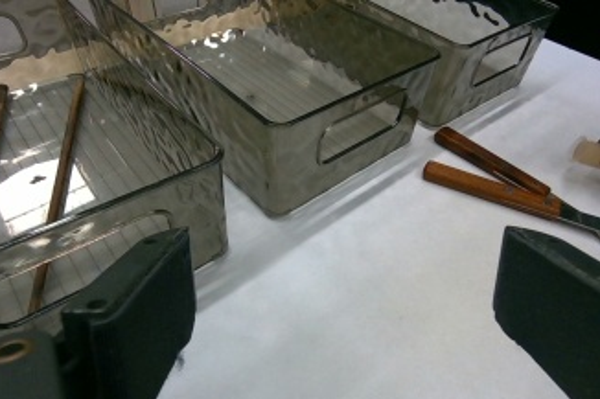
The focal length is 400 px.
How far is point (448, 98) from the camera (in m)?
0.332
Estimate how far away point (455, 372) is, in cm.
20.8
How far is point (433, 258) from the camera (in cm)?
25.7
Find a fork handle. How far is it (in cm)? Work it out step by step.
Pixel: (530, 203)
Edge pixels: (423, 171), (559, 209)
Size in the image = sqrt((559 - 423)^2 + (209 - 171)^2) = 141 px
True size: about 9.8 cm
Distance = focal length * true size / size in the image = 400 * 9.8 / 141 = 27.8 cm
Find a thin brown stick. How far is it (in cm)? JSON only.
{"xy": [67, 159], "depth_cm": 28.1}
